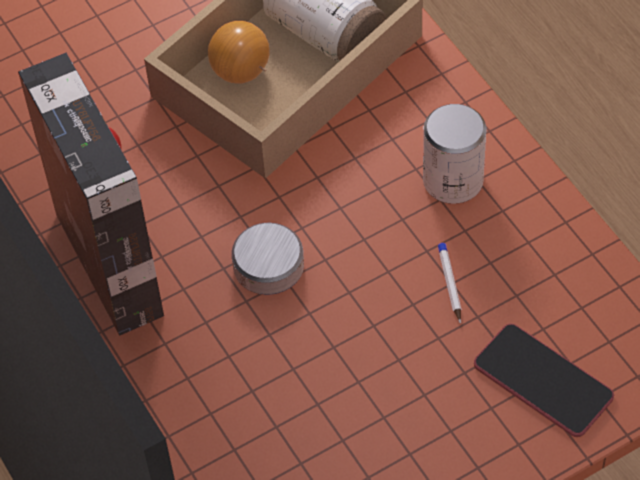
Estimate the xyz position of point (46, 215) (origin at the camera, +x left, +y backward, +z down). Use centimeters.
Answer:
(33.5, -230.3, -3.0)

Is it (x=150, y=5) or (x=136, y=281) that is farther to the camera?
(x=150, y=5)

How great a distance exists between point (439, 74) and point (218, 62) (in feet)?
0.932

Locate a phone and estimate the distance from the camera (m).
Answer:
[544, 380], 2.139 m

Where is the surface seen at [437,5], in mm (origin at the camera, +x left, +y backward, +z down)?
(-218, -3497, -436)

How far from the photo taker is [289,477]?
82.34 inches

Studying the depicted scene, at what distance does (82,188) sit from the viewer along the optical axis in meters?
1.977

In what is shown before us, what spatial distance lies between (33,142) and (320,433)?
55.4cm

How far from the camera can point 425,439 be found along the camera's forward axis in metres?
2.112

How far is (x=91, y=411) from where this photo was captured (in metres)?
1.673

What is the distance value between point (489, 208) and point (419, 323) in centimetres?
18.5

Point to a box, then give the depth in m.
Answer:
(93, 192), 1.974 m

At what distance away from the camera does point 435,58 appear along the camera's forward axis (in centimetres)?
241.9

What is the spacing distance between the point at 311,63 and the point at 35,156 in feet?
1.219

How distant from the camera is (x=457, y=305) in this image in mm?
2198

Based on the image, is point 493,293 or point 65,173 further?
point 493,293

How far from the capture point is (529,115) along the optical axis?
131.72 inches

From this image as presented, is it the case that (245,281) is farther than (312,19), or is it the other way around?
(312,19)

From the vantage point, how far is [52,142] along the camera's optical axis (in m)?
2.042
